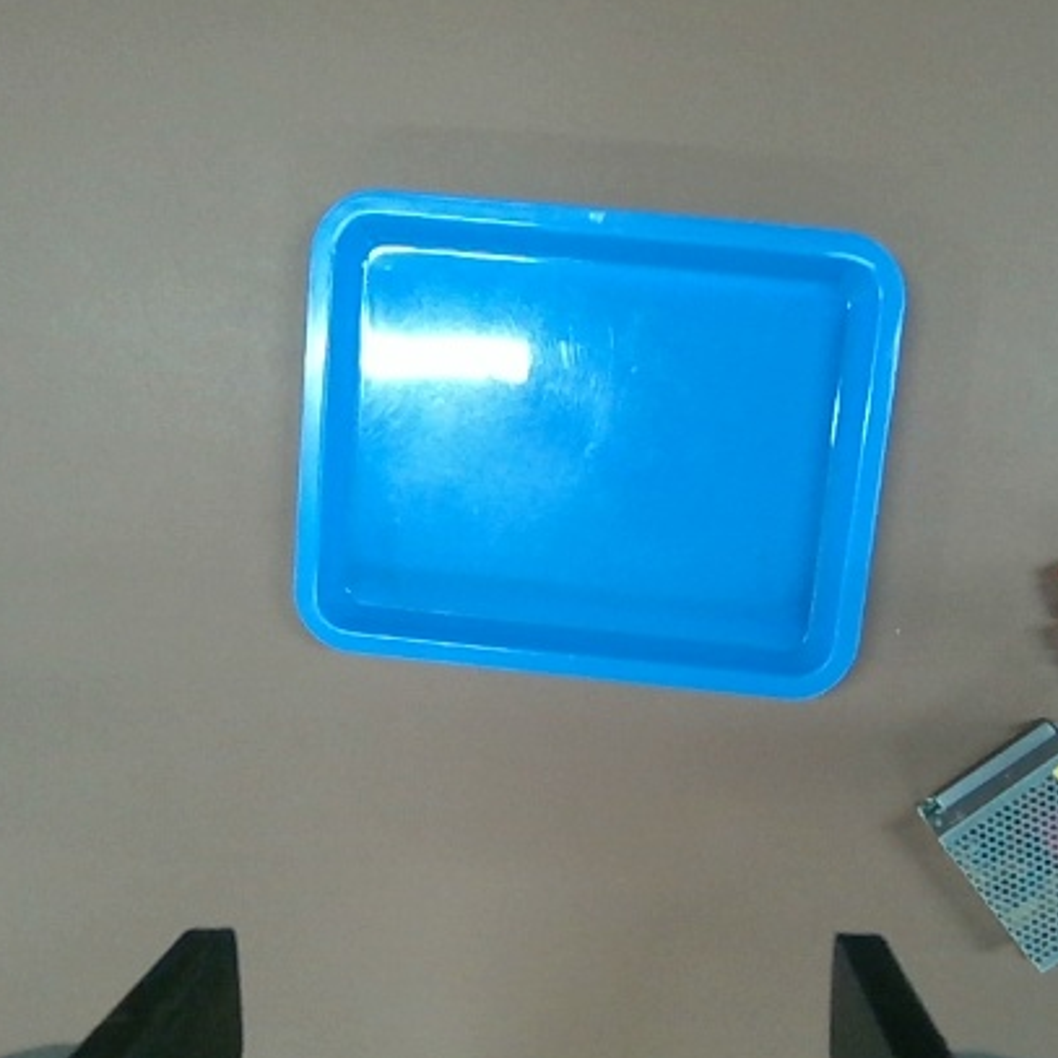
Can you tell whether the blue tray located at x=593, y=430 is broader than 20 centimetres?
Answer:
Yes.
